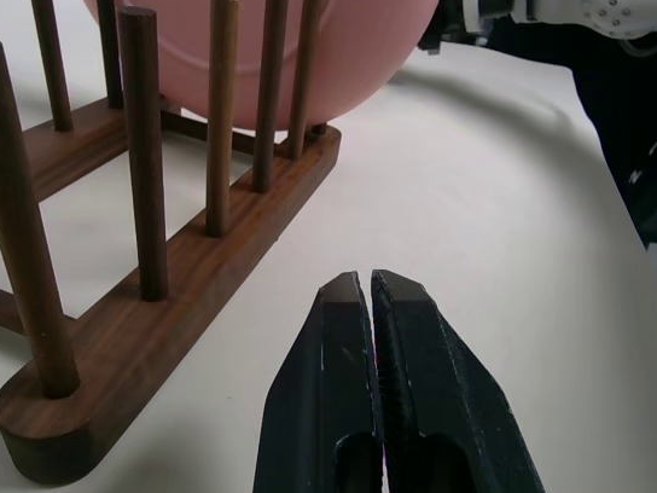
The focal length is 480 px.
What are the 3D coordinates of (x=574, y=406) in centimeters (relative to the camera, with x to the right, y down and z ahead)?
(8.4, 5.5, 16.1)

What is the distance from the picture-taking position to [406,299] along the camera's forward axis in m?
0.081

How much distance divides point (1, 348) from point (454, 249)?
18.3 centimetres

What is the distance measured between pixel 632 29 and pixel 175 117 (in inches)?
13.72

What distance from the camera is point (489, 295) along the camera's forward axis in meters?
0.203

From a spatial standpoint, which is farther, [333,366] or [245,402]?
[245,402]

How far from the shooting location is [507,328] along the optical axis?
0.188 metres

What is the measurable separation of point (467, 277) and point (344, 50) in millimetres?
117

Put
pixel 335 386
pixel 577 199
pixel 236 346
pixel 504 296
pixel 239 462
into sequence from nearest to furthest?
1. pixel 335 386
2. pixel 239 462
3. pixel 236 346
4. pixel 504 296
5. pixel 577 199

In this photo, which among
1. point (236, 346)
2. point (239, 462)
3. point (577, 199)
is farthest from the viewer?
point (577, 199)

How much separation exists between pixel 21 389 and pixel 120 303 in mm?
33

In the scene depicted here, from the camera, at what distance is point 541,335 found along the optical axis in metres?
0.188

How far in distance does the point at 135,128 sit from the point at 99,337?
0.055 metres

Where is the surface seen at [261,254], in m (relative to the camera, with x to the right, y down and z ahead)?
(-0.027, 0.003, 0.190)

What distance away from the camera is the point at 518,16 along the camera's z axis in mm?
402

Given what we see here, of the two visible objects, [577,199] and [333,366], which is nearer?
[333,366]

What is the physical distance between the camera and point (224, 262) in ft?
0.512

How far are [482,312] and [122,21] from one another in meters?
0.161

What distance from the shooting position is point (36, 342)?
0.097 m

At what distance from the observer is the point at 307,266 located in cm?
20.1

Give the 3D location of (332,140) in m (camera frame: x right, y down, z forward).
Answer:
(0.002, -0.055, 0.249)

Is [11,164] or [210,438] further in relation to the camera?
[210,438]

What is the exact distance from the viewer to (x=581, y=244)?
0.250 metres
